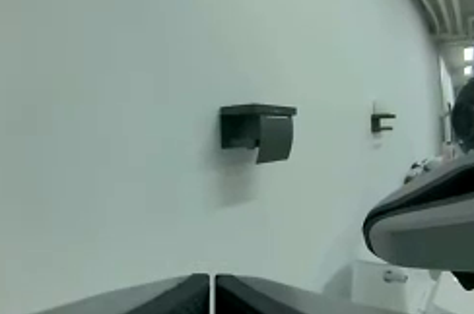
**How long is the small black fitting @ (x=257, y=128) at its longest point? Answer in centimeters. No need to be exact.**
around 17 cm

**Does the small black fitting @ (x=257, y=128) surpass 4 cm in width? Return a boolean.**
True

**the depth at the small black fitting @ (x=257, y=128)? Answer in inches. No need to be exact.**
Around 24 in.

